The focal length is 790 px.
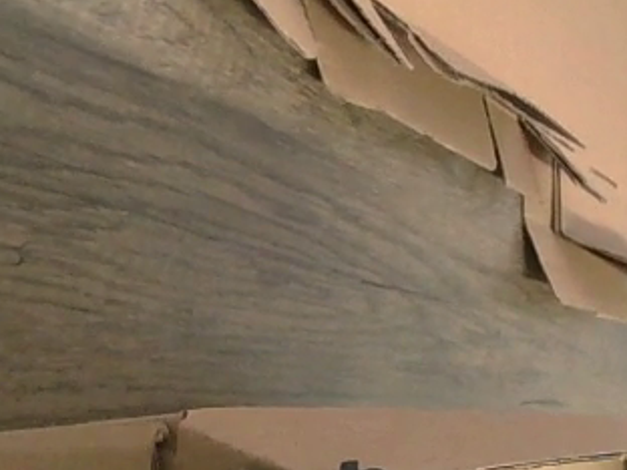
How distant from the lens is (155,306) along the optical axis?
0.271 m

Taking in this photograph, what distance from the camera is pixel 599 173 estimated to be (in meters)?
0.619

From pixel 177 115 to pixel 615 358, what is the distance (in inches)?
19.41

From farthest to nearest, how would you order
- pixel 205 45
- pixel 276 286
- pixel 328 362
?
pixel 328 362
pixel 276 286
pixel 205 45

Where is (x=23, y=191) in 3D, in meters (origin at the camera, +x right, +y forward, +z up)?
(-0.087, 0.234, 0.013)

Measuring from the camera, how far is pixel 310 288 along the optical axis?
340 mm

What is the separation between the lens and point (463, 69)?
1.215 ft

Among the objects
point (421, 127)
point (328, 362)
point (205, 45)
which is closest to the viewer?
point (205, 45)

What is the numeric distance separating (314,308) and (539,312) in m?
0.246

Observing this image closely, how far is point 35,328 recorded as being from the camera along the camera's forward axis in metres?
0.234

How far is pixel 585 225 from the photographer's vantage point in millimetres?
583

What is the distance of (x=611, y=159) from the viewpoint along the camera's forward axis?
0.647 metres

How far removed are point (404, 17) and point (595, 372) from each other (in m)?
0.350

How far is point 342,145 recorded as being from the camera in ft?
1.198

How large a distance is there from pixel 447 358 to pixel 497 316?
66 millimetres

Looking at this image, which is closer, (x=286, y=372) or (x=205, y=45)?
(x=205, y=45)

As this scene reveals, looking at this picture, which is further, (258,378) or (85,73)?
(258,378)

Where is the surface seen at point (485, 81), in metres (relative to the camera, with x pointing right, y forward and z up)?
(0.082, 0.377, 0.073)

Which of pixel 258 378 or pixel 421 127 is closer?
pixel 258 378

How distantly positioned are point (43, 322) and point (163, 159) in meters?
0.074

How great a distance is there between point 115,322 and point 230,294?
5.5 cm

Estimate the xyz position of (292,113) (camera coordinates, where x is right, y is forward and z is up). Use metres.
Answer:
(-0.009, 0.336, 0.052)

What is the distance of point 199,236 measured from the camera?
0.952ft
